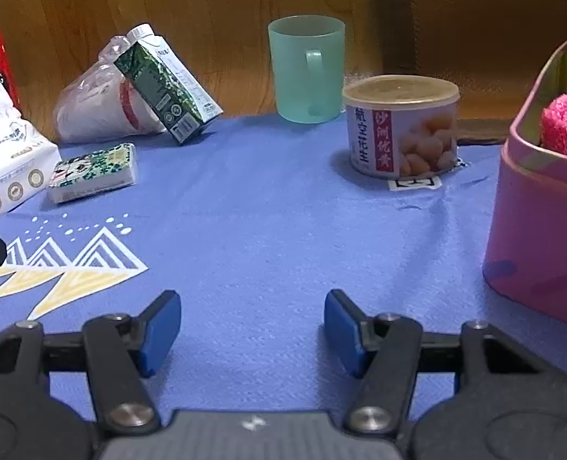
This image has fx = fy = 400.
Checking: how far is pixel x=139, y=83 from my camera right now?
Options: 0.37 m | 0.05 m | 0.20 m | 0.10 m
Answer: 0.37 m
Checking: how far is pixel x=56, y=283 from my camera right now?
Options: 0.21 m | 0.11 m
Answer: 0.21 m
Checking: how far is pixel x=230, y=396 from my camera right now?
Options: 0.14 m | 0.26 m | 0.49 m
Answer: 0.14 m
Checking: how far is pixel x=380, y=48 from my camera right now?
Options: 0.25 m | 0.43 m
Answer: 0.43 m
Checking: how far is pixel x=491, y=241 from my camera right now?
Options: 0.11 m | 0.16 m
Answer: 0.16 m
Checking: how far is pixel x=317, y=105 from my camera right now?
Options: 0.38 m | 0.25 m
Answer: 0.38 m
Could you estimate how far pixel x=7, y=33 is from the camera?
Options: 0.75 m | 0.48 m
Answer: 0.48 m
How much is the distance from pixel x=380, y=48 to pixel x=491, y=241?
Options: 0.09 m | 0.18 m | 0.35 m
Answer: 0.35 m
